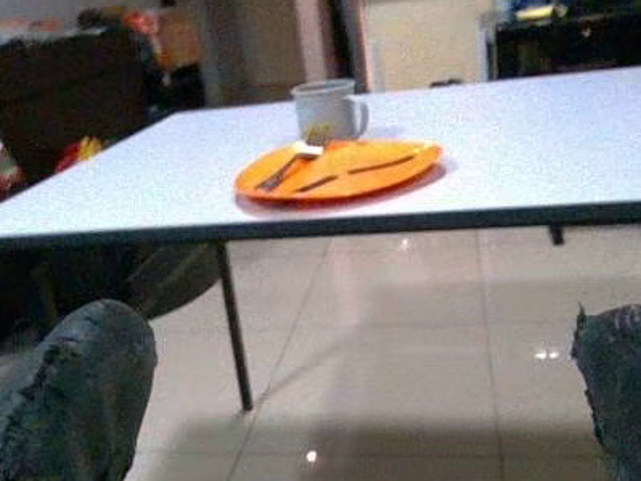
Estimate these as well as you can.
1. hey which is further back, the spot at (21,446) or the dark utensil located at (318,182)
the dark utensil located at (318,182)
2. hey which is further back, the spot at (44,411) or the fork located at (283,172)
the fork located at (283,172)
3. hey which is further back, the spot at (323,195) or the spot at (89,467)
the spot at (323,195)
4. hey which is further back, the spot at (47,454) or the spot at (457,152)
the spot at (457,152)
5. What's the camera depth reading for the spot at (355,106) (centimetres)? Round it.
80 cm
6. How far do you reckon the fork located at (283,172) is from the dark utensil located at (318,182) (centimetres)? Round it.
7 cm
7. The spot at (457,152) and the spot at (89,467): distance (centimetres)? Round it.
66 cm
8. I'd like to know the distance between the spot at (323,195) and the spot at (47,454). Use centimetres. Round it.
54 cm
